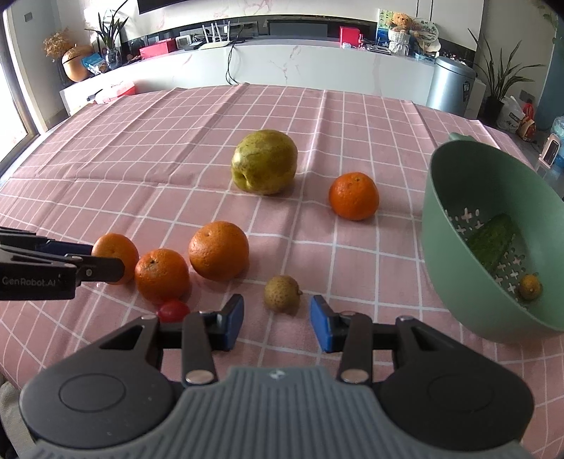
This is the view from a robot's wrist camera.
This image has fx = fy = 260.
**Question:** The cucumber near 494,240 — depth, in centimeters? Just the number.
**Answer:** 17.1

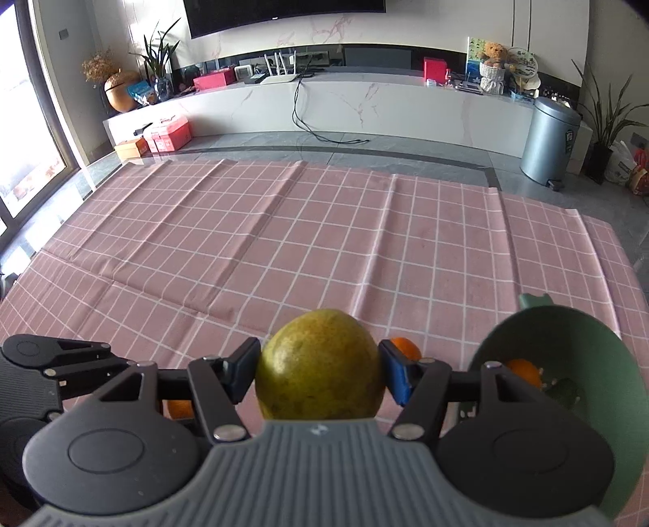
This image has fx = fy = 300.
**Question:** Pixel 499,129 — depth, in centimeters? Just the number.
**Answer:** 125.6

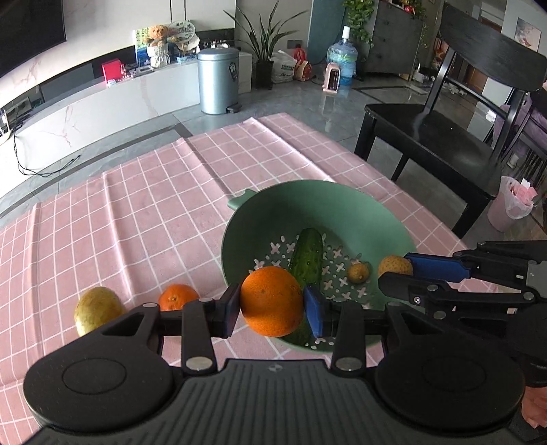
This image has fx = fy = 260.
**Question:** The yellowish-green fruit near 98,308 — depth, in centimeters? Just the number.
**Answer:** 19.4

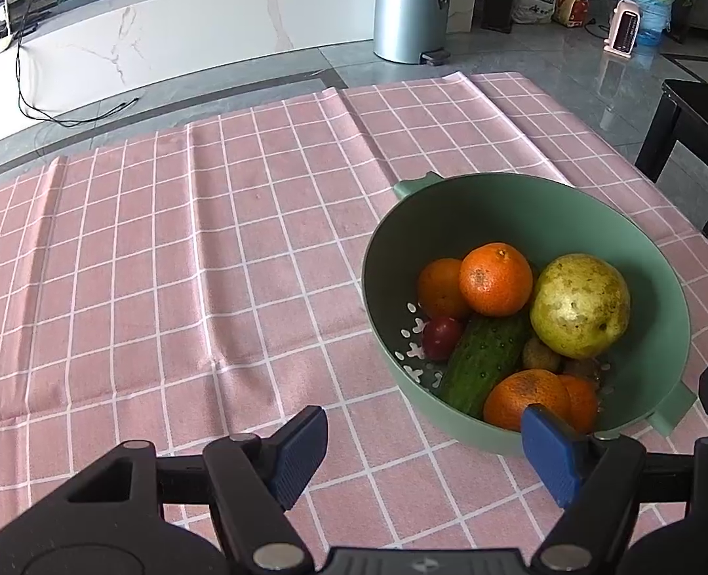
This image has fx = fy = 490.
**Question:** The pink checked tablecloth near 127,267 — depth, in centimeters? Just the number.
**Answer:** 38.8

